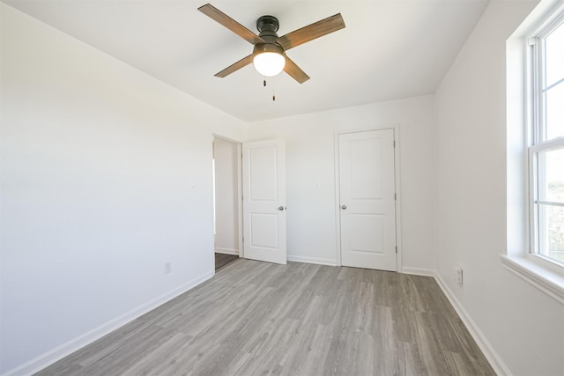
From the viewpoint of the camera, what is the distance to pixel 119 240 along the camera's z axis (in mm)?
1986

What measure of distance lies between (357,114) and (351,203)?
1.34m

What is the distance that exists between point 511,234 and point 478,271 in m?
0.53

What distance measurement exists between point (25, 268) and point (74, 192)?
0.57 metres

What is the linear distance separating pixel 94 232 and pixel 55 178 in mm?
507

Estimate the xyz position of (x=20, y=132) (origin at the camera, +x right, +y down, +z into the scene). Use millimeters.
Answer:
(-1738, -369, 1439)

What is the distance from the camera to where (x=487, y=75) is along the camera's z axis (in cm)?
148

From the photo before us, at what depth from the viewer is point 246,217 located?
3.80 m

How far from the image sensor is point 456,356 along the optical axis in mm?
1516

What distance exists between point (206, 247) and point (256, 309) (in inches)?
45.5

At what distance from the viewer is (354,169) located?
3270 millimetres

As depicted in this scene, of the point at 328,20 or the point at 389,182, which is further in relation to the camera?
the point at 389,182

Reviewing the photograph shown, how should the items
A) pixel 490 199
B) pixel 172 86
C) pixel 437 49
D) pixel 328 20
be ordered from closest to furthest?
pixel 328 20 < pixel 490 199 < pixel 437 49 < pixel 172 86

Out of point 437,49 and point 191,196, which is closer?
point 437,49

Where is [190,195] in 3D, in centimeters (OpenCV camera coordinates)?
(-116, 10, 275)

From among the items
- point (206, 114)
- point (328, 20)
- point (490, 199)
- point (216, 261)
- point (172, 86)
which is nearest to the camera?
point (328, 20)

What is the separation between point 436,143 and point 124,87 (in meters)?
3.57

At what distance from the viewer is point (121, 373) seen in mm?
1447

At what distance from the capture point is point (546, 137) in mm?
1157

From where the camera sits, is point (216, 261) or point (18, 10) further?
point (216, 261)

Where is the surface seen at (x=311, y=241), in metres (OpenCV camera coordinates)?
(0.48, 0.88, 3.54)

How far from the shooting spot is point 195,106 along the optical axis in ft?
9.30

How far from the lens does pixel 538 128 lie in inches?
47.1
